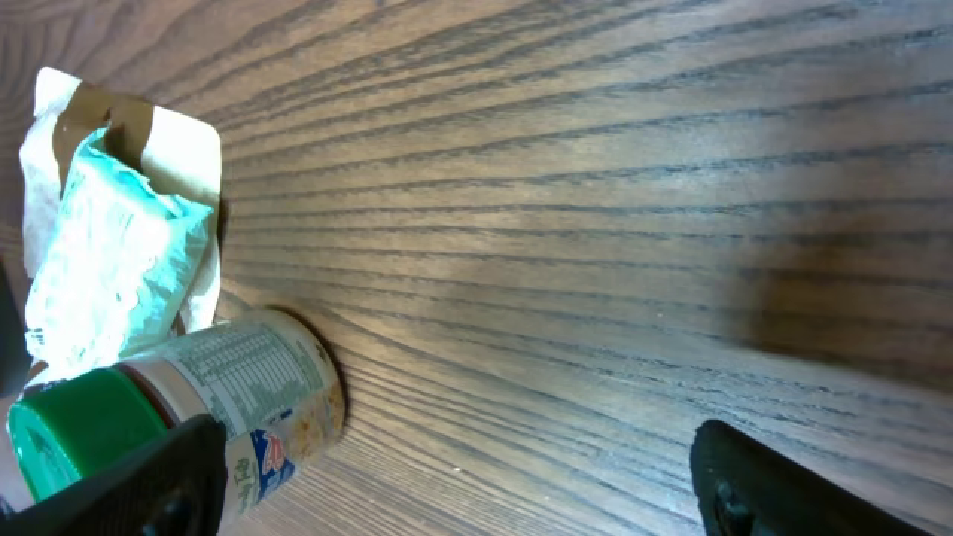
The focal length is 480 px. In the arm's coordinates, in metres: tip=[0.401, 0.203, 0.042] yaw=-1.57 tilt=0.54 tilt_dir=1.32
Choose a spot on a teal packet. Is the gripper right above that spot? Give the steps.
Teal packet: pixel (130, 231)
Spot straight below the gripper: (561, 345)
Error right in the image ~ -0.169 m
Error up in the image ~ 0.018 m
Image right, in the arm's axes = (cos(yaw), sin(yaw)) = (cos(-1.57), sin(-1.57)) = (0.001, -1.000)
Image up, in the arm's axes = (-sin(yaw), cos(yaw)) = (1.000, 0.001)
Move = error right * image right + error up * image up = -0.169 * (0.001, -1.000) + 0.018 * (1.000, 0.001) = (0.018, 0.169) m
New position = tip + move = (0.401, 0.203) + (0.018, 0.169) = (0.419, 0.372) m
Distance to move = sqrt(0.018**2 + 0.169**2) = 0.170 m
Lined up (within 0.02 m)? 0.170 >= 0.02, so no
